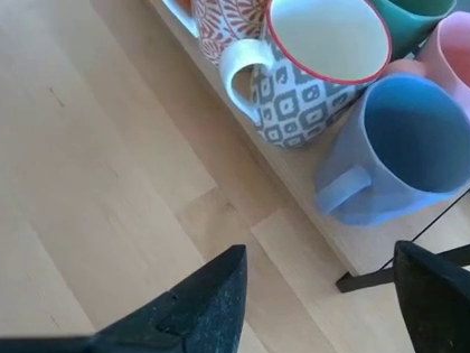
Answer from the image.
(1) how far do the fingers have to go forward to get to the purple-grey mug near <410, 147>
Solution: The purple-grey mug near <410, 147> is 181mm ahead.
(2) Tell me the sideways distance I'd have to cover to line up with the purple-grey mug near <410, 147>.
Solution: About 82mm right.
